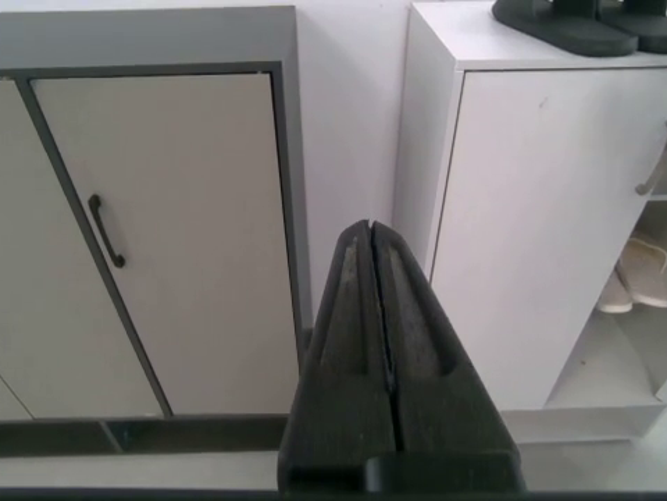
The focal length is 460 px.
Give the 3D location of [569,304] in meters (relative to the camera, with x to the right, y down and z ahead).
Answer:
(0.340, 0.078, 0.670)

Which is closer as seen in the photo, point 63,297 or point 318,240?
point 63,297

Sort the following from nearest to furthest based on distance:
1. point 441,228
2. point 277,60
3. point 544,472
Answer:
point 277,60 < point 441,228 < point 544,472

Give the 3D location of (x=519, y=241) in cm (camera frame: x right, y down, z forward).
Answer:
(23.5, -1.1, 59.1)

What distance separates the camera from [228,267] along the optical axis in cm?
60.7

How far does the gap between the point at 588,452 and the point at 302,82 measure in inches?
36.03

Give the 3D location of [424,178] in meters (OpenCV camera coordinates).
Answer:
(0.117, -0.092, 0.603)

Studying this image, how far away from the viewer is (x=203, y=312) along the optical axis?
0.66m

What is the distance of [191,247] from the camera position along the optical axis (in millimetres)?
583

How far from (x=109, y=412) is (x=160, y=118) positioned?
23.97 inches

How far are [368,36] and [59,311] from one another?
60.6 cm

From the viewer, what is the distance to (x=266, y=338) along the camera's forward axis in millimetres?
703

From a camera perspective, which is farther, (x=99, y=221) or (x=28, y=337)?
(x=28, y=337)

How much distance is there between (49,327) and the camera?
26.99 inches

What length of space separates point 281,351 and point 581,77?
535mm

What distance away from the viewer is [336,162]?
827 millimetres

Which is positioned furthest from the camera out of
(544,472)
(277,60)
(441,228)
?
(544,472)

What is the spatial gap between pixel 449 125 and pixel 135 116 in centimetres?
32.4

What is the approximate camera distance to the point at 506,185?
0.54 m

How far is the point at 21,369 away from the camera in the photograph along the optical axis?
0.76 meters

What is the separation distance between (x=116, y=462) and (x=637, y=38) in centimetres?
109.1

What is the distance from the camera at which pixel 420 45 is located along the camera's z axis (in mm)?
602
